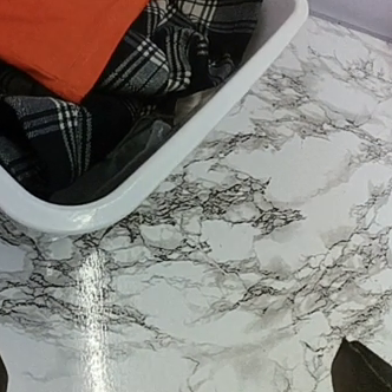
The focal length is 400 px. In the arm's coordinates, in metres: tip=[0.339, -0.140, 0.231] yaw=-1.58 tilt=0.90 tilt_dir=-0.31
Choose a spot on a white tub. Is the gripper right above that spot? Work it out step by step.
White tub: pixel (77, 217)
Where the gripper would land: (69, 342)
Offset right in the picture ~ -0.019 m (measured parallel to the ground, though from here the point appears right of the landing spot)
Offset up in the picture ~ 0.056 m
Picture right, in the arm's axes = (cos(yaw), sin(yaw)) = (cos(-1.58), sin(-1.58)) = (-0.009, -1.000)
Picture up, in the arm's axes = (-sin(yaw), cos(yaw)) = (1.000, -0.009)
Move = offset right * picture right + offset up * picture up = -0.019 * (-0.009, -1.000) + 0.056 * (1.000, -0.009) = (0.056, 0.018) m
Goal = tip + move = (0.339, -0.140) + (0.056, 0.018) = (0.395, -0.122) m
Distance to move = sqrt(0.056**2 + 0.018**2) = 0.059 m
Lined up (within 0.02 m)? 0.059 >= 0.02, so no
